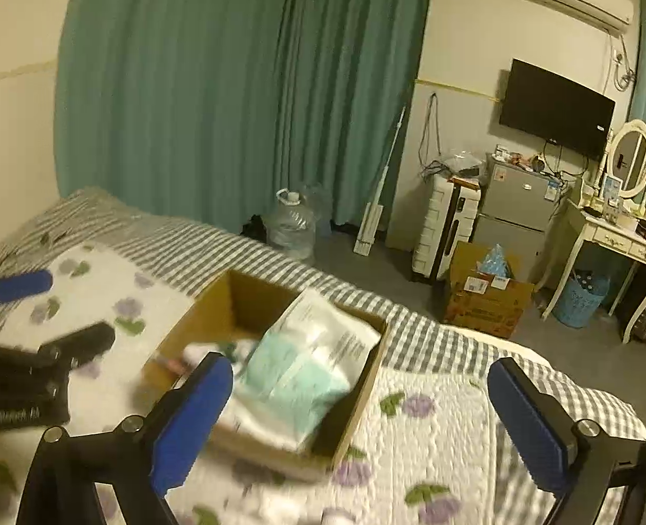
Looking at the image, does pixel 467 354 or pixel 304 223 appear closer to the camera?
pixel 467 354

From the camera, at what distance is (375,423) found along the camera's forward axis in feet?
1.201

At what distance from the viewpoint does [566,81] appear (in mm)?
1261

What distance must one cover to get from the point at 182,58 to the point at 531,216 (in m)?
1.924

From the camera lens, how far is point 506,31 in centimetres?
133.7

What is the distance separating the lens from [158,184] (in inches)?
53.02

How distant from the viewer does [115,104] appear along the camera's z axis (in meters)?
0.979

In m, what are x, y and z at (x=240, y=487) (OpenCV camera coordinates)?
(-0.101, 0.251, 0.294)

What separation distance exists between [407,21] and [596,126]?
4.463 feet

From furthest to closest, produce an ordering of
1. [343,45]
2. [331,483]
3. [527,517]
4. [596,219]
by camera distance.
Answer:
[343,45] → [596,219] → [331,483] → [527,517]

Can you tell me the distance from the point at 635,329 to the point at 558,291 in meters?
0.731

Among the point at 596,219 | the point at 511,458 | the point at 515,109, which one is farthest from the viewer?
the point at 515,109

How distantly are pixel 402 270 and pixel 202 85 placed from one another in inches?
61.58

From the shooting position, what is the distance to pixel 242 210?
2093 mm

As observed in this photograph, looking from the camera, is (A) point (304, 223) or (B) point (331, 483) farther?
(A) point (304, 223)

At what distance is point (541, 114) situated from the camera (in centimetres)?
142.6

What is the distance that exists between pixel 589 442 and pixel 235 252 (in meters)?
0.622

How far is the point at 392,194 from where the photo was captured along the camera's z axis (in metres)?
2.093

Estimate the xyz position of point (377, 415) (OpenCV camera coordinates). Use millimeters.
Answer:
(66, 194, 376)

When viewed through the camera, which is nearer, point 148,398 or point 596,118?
point 148,398

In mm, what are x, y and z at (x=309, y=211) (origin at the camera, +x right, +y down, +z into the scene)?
(-76, -271, 1718)

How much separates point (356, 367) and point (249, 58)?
1896 mm

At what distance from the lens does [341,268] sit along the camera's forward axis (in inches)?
76.62
